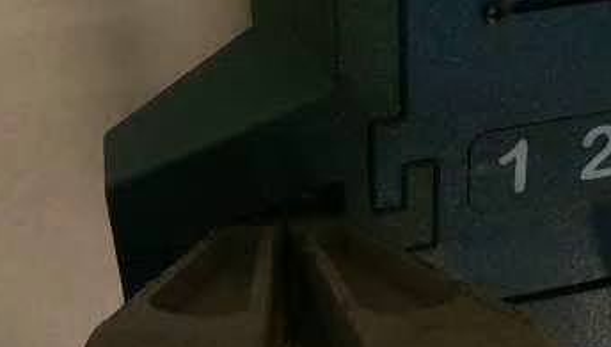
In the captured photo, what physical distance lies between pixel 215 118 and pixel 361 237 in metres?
0.029

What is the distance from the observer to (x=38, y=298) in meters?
0.174

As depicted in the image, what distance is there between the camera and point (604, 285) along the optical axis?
147 mm

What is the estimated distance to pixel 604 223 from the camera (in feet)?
0.459

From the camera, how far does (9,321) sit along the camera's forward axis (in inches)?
6.93

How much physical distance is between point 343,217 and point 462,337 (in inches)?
1.68

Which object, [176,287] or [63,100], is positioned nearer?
[176,287]

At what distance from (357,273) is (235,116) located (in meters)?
0.032

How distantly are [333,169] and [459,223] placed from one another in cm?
2.5

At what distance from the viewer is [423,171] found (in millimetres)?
125

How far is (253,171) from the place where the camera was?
0.117 metres

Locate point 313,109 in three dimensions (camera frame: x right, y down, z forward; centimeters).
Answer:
(0.1, -1.0, 11.5)

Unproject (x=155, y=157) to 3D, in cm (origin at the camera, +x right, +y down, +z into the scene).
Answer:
(-2.3, -0.2, 11.7)

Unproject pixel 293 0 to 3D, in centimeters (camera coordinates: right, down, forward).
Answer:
(-0.2, -2.8, 12.1)

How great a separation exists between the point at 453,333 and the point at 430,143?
0.043 metres

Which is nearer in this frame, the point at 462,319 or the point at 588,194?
the point at 462,319

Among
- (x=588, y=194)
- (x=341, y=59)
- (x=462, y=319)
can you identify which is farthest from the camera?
(x=588, y=194)

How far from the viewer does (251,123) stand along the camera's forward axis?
115mm

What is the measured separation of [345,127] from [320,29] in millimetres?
15

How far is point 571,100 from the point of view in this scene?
12.5cm

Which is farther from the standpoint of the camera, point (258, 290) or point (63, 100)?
point (63, 100)

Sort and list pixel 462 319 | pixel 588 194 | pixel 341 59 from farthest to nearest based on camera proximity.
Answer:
1. pixel 588 194
2. pixel 341 59
3. pixel 462 319

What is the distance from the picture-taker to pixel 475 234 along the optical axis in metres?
0.134
